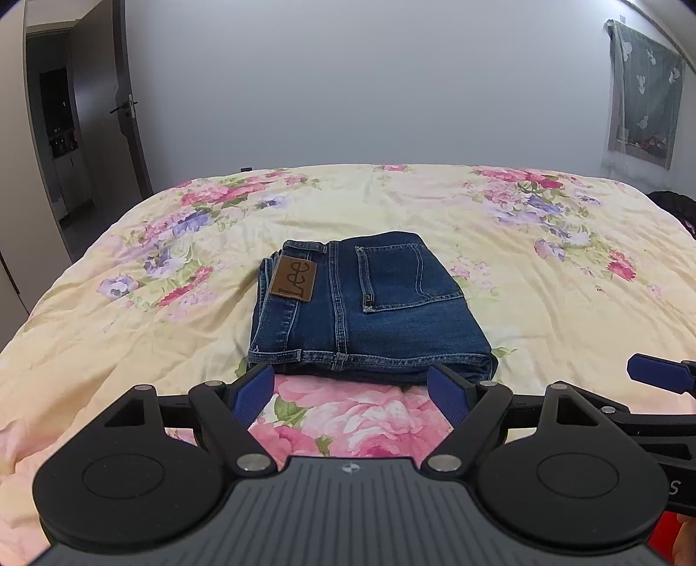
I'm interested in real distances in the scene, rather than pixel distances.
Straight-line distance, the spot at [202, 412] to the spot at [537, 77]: 226 centimetres.
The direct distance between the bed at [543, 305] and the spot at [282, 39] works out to 198 centimetres.
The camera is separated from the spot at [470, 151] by 179 centimetres.
